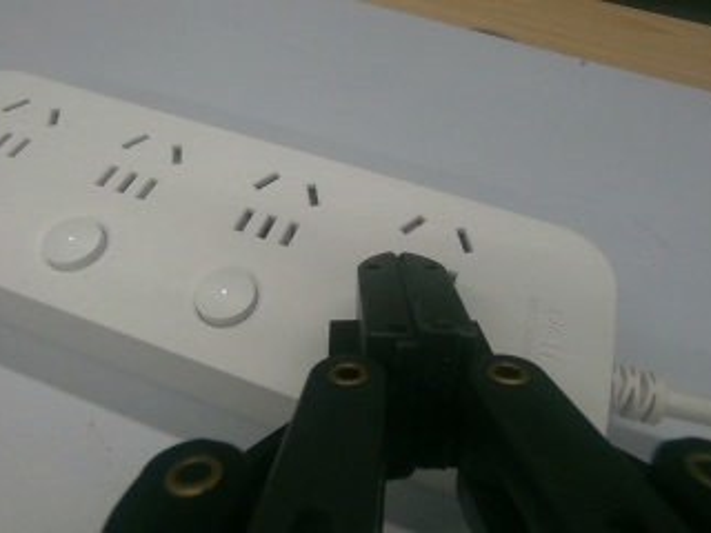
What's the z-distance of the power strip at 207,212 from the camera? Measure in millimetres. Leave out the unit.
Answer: 125
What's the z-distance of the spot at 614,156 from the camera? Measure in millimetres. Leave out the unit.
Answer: 191
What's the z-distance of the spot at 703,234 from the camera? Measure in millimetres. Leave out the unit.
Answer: 172
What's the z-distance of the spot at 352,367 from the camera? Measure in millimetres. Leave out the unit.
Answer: 73
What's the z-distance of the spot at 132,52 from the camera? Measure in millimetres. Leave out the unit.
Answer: 212
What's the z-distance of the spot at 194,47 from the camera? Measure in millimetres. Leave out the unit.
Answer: 216
